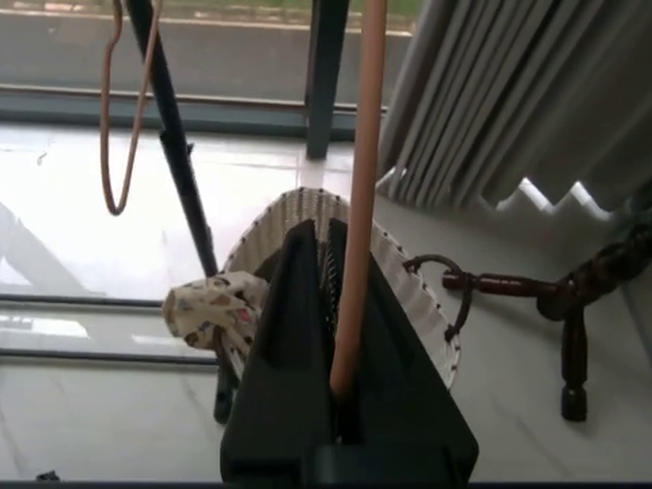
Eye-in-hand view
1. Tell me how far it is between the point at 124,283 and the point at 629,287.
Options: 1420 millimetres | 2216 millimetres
1420 millimetres
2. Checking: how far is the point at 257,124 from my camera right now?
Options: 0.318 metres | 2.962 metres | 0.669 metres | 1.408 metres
1.408 metres
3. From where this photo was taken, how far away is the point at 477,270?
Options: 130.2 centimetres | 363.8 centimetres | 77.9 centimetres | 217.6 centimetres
130.2 centimetres
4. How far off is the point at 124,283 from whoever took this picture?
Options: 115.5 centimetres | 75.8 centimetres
115.5 centimetres
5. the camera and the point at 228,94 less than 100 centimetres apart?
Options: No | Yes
No
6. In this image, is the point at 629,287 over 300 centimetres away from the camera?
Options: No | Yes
No
